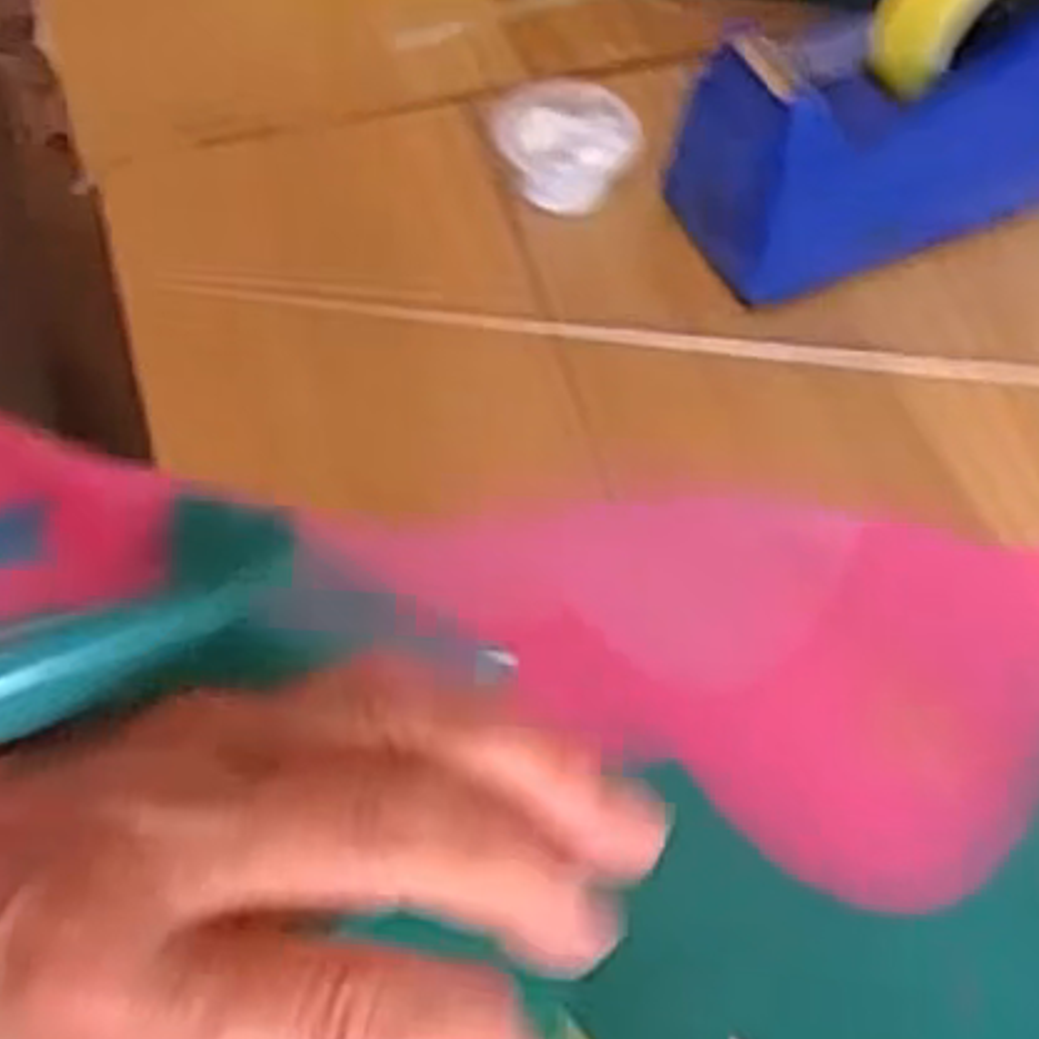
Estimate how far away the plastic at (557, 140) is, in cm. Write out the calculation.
Edges: (489, 137), (644, 137)
Physical size: about 6.0 cm
Size in pixels = 644 - 489 = 155 px
Focal length: about 1580 px
Distance = focal length * physical size / size in pixels = 1580 * 6.0 / 155 = 61.2 cm
